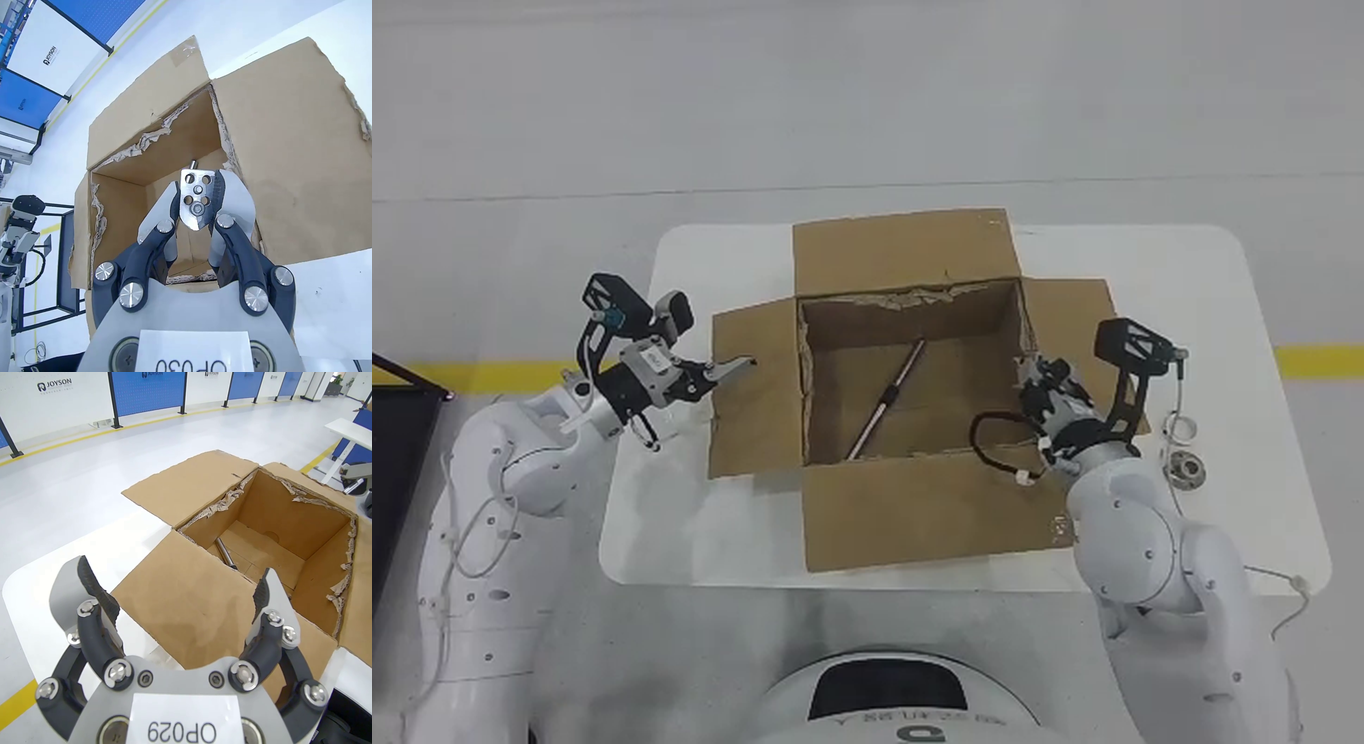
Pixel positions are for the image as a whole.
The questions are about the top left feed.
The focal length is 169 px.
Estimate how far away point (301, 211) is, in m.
0.14
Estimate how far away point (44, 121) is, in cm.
340.3
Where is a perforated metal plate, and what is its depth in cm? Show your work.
Pixel: (196, 201)
Edge pixels: (195, 230), (198, 169)
Span in the image = √((198 - 195)² + (230 - 169)²) = 61 px
True span ≈ 4.1 cm
Distance = focal length × true span / span in the image = 169 × 4.1 / 61 = 11.4 cm
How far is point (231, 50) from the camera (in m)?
1.26
